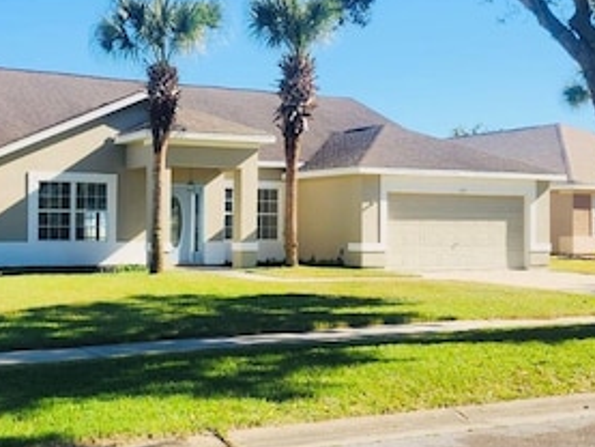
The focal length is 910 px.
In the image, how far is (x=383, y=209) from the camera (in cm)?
2473

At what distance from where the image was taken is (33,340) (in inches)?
437

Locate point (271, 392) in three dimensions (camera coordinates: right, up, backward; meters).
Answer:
(-0.25, -1.57, -8.50)

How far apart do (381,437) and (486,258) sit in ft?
63.9

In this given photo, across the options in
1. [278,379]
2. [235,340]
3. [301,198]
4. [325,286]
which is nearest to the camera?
[278,379]

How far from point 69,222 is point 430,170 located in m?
9.80

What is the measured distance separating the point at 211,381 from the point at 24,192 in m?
14.3

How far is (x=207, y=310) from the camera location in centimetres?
1401

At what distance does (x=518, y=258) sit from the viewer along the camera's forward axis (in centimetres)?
2705

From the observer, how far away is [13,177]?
70.5ft

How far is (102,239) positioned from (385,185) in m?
7.73

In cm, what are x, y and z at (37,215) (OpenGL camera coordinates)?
(-641, 18, -2187)

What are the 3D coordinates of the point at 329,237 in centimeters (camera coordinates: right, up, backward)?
(87, -39, -2567)

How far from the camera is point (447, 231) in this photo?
85.1 ft

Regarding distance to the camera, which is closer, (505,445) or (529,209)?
(505,445)

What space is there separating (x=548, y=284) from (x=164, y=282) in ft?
27.6

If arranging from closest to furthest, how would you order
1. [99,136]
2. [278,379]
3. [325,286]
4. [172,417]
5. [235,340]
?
1. [172,417]
2. [278,379]
3. [235,340]
4. [325,286]
5. [99,136]

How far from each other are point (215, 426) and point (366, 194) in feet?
57.5

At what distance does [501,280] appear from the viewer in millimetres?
21589

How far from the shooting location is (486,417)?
847 cm

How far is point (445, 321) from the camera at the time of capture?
1370 centimetres

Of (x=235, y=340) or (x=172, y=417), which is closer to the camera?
(x=172, y=417)

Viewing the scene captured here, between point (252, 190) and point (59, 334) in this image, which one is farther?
point (252, 190)
